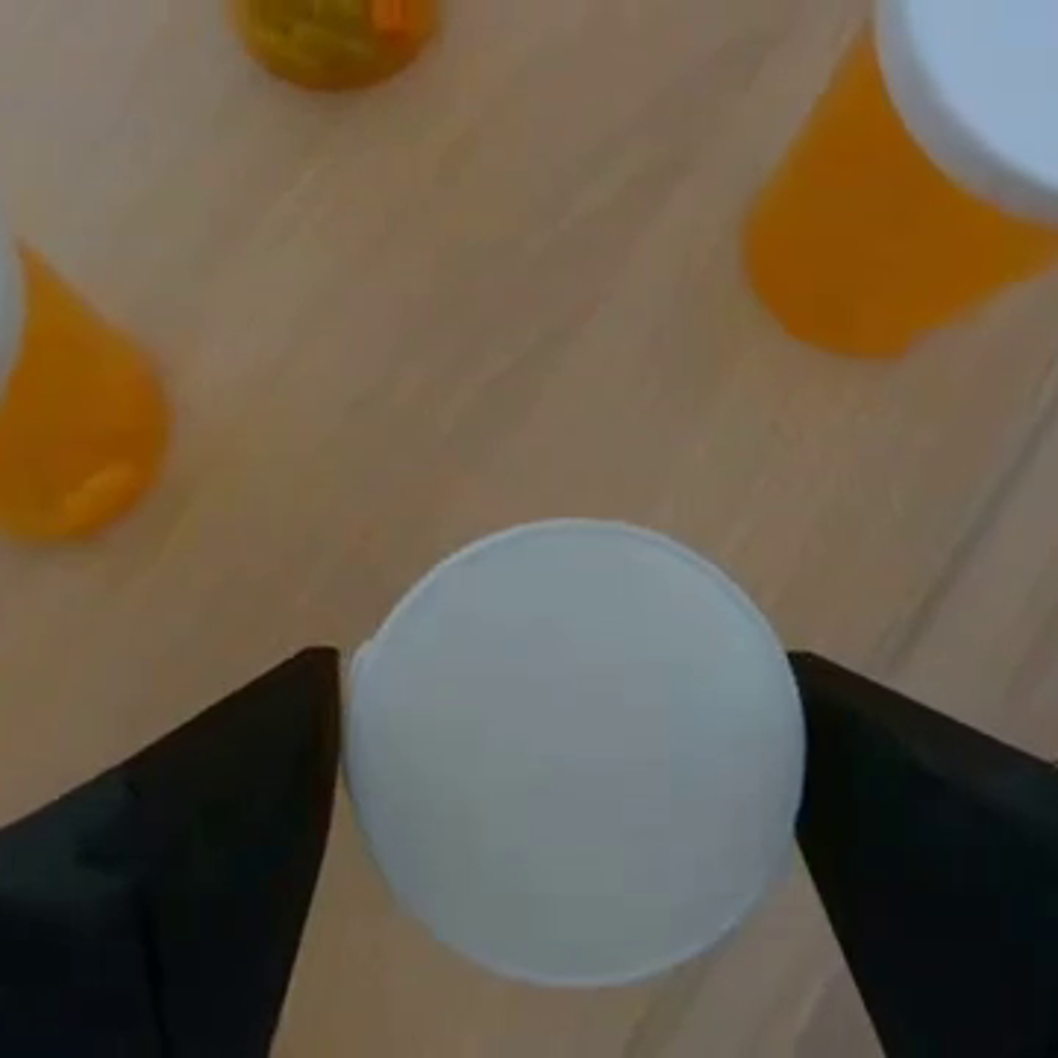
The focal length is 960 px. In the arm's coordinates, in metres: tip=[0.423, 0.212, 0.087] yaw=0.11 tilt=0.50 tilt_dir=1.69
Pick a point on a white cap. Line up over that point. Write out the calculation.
White cap: at (577, 759)
Going straight down, the gripper lands at: (575, 704)
Gap right in the picture ≈ -0.002 m
Gap up in the picture ≈ -0.005 m
Picture right, in the arm's axes = (cos(yaw), sin(yaw)) = (cos(0.11), sin(0.11)) = (0.994, 0.110)
Picture up, in the arm's axes = (-sin(yaw), cos(yaw)) = (-0.110, 0.994)
Move = gap right · picture right + gap up · picture up = -0.002 · (0.994, 0.110) + (-0.005) · (-0.110, 0.994) = (-0.001, -0.005) m
New position = tip + move = (0.423, 0.212) + (-0.001, -0.005) = (0.422, 0.207) m
Length of the move = √((-0.001)² + (-0.005)²) = 0.005 m
Lined up already (within 0.02 m)? 0.005 < 0.02, so yes
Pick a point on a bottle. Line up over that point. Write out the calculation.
Bottle: at (1027, 119)
Going straight down, the gripper lands at: (575, 704)
Gap right in the picture ≈ 0.044 m
Gap up in the picture ≈ 0.059 m
Picture right, in the arm's axes = (cos(yaw), sin(yaw)) = (cos(0.11), sin(0.11)) = (0.994, 0.110)
Picture up, in the arm's axes = (-sin(yaw), cos(yaw)) = (-0.110, 0.994)
Move = gap right · picture right + gap up · picture up = 0.044 · (0.994, 0.110) + 0.059 · (-0.110, 0.994) = (0.037, 0.063) m
New position = tip + move = (0.423, 0.212) + (0.037, 0.063) = (0.460, 0.275) m
Length of the move = √(0.037² + 0.063²) = 0.073 m
Lined up already (within 0.02 m)? 0.073 ≥ 0.02, so no
